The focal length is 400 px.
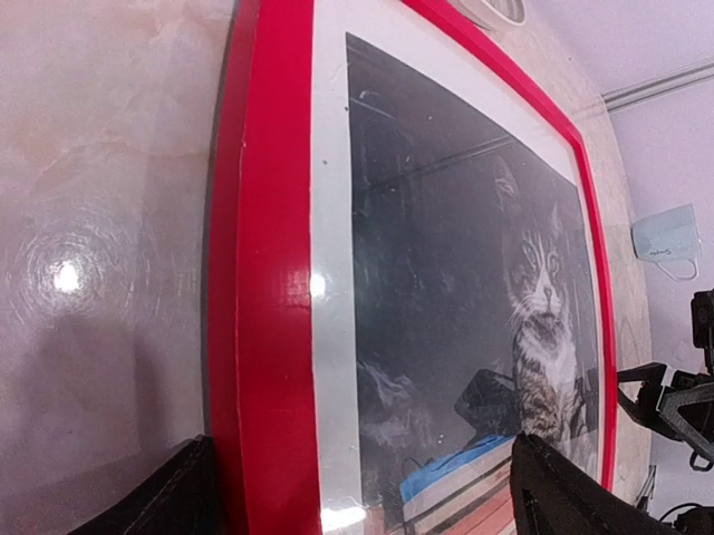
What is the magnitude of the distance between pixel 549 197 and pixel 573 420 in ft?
0.514

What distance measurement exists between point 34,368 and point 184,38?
11.2 centimetres

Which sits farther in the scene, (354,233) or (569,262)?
(569,262)

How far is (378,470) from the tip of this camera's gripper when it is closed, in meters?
0.032

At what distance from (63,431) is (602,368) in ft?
1.145

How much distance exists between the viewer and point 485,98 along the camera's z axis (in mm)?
218

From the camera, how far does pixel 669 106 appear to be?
563 mm

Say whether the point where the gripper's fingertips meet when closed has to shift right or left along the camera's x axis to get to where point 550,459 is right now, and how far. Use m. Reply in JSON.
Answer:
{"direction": "right", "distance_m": 0.042}

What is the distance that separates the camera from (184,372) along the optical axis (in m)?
0.097

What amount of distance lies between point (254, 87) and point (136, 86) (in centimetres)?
3.8

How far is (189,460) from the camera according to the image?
8.0 cm

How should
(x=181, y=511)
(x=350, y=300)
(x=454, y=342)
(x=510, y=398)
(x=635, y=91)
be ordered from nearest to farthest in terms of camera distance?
1. (x=181, y=511)
2. (x=350, y=300)
3. (x=454, y=342)
4. (x=510, y=398)
5. (x=635, y=91)

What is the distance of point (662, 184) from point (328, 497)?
0.795 m

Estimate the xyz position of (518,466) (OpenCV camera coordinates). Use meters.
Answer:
(0.042, 0.052, 0.089)

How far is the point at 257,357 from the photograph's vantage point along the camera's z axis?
0.297ft

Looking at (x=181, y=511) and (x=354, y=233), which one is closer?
(x=181, y=511)

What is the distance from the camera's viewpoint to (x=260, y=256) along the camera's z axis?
96 mm

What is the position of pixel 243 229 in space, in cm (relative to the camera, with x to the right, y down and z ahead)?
(-2.8, -1.0, 9.4)

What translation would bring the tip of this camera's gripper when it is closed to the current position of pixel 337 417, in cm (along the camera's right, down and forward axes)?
(-0.8, -0.5, 2.1)

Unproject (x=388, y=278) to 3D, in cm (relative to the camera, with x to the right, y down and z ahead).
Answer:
(1.1, 0.3, 14.0)

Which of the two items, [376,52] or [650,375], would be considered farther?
[650,375]

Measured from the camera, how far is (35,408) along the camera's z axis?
69mm

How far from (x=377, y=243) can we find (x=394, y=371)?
0.045m

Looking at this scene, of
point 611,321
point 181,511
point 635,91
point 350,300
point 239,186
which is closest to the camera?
point 181,511

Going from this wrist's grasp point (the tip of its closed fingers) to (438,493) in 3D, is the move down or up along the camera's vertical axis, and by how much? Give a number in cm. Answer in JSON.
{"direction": "down", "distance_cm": 3.9}

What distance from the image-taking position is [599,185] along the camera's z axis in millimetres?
413

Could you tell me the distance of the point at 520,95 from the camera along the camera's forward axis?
256 millimetres
